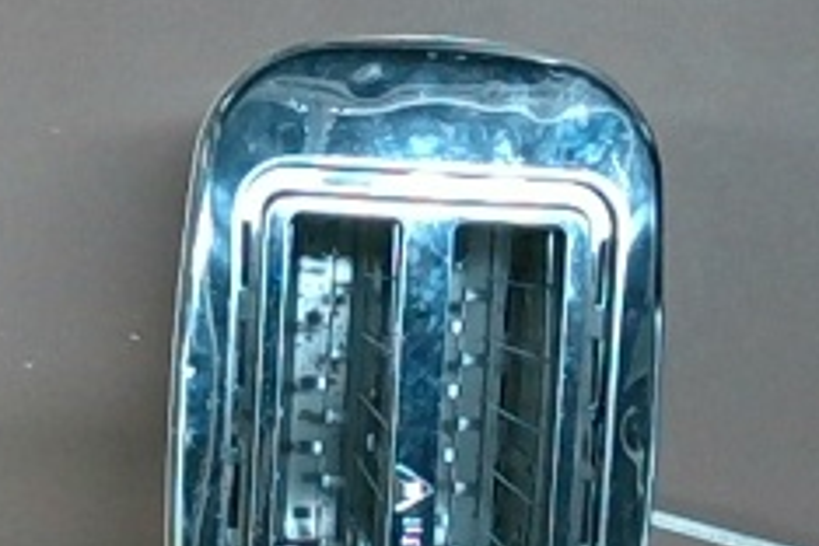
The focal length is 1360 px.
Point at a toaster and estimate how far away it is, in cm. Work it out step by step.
Location: (418, 435)
Edge pixels: (174, 421), (653, 441)
Size in pixels = √((653 − 174)² + (441 − 421)²) = 479 px
Physical size ≈ 15.4 cm
Depth = focal length × physical size ÷ size in pixels = 1360 × 15.4 ÷ 479 = 43.7 cm
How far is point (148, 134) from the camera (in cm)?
60.6
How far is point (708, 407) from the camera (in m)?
0.617
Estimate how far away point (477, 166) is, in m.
0.424
